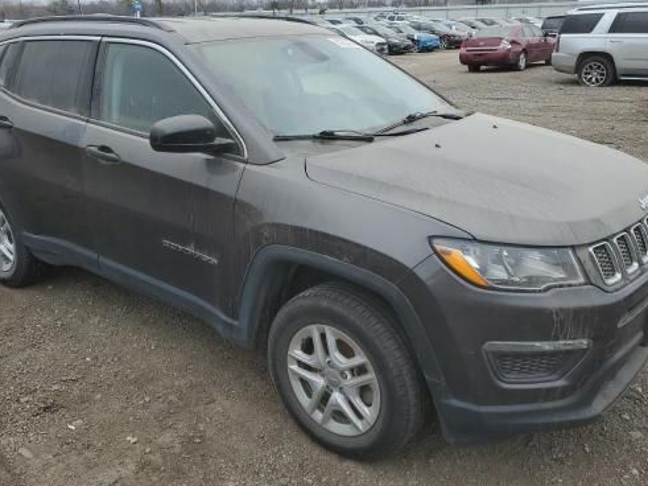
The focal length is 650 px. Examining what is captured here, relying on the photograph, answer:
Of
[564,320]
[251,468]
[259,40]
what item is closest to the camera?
[564,320]

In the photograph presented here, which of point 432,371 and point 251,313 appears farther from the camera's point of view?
point 251,313

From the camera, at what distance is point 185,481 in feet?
8.97

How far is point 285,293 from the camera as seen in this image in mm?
2979

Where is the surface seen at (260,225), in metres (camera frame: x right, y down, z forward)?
(-0.27, -0.08, 2.77)

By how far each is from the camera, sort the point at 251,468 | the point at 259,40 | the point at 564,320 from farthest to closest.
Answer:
the point at 259,40, the point at 251,468, the point at 564,320

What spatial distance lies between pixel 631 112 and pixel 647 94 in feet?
8.91

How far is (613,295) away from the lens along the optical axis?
7.80 ft

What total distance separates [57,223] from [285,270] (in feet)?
5.83

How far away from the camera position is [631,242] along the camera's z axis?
258 cm

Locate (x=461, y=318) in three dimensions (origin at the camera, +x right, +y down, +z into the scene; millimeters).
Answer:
(483, 267, 2312)

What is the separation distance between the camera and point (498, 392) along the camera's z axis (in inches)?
93.8

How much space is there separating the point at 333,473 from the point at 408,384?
572 millimetres

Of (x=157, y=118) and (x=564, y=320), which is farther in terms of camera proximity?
(x=157, y=118)

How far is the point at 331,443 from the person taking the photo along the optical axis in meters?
2.81

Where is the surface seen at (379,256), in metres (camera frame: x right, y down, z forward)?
(0.20, 0.05, 2.41)

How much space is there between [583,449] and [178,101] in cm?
245

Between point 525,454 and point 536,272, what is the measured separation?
0.99 m

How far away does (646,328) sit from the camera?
2655mm

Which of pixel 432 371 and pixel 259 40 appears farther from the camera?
pixel 259 40

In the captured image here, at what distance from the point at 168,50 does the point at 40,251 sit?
65.8 inches

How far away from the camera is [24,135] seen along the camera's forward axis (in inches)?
154

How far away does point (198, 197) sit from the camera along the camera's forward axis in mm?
3006
